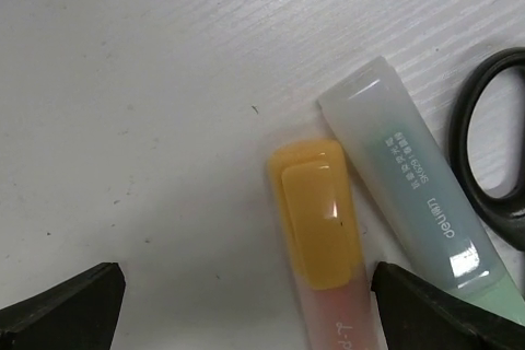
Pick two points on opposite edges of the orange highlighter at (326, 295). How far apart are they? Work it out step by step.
True span ~ 2.5 cm
Edges: (301, 301), (368, 287)
Span in pixels = sqrt((368 - 301)**2 + (301 - 287)**2) = 68 px
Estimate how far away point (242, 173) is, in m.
0.14
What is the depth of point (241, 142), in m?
0.14
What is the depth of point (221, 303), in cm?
15.9
